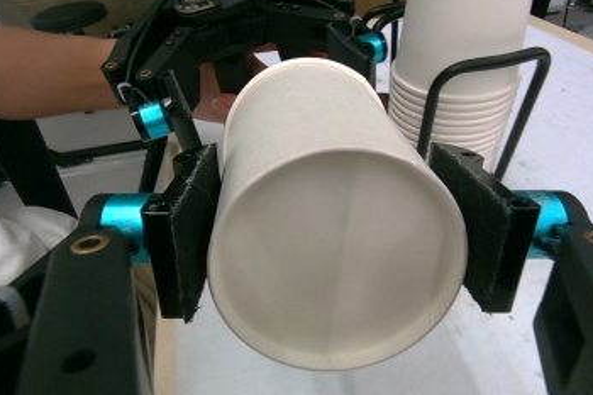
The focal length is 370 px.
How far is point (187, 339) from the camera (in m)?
0.226
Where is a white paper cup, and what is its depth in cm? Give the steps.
Position in the image: (338, 243)
Opposite edges: (221, 201), (464, 233)
Span in the image = sqrt((464 - 221)**2 + (233 - 201)**2) = 245 px
Real span ~ 5.2 cm
Distance from the camera = focal length * real span / span in the image = 370 * 5.2 / 245 = 7.9 cm
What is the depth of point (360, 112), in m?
0.089
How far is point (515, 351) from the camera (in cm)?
20.0
